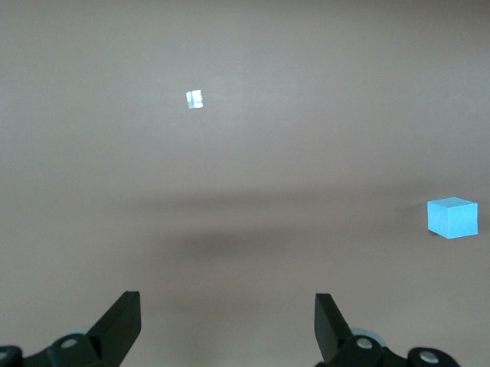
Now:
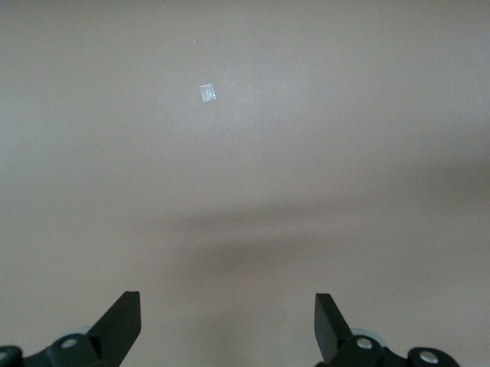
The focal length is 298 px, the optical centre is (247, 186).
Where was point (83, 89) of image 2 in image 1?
[61, 85]
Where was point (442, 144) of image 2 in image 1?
[421, 166]
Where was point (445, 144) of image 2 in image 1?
[425, 166]
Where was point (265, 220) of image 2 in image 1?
[246, 231]
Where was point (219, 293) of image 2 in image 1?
[195, 302]
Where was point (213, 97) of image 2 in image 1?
[199, 104]
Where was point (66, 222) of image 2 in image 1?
[36, 224]
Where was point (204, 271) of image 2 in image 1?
[181, 279]
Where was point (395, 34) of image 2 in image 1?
[385, 55]
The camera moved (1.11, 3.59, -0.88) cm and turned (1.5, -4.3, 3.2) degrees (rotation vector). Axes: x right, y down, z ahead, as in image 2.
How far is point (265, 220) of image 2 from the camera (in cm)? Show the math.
In image 1: (246, 231)
Lens distortion: small
Corrected for the turn = (246, 231) rotated by (-1.5, 4.3, -3.2) degrees = (271, 239)
Shift in y = 239 - 220 = 19 px
Pixels from centre = 239 - 186 = 53 px
Depth = (focal length * move down - pixels from centre * move ahead) / shift = (298 * 3.59 - 53 * (-0.88)) / 19 = (1069.82 - (-46.64)) / 19 = 1116.46 / 19 = 58.8 cm
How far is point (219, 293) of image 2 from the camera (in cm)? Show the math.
In image 1: (195, 302)
Lens distortion: small
Corrected for the turn = (195, 302) rotated by (-1.5, 4.3, -3.2) degrees = (224, 312)
Shift in y = 312 - 293 = 19 px
Pixels from centre = 312 - 186 = 126 px
Depth = (focal length * move down - pixels from centre * move ahead) / shift = (298 * 3.59 - 126 * (-0.88)) / 19 = (1069.82 - (-110.88)) / 19 = 1180.7 / 19 = 62.1 cm
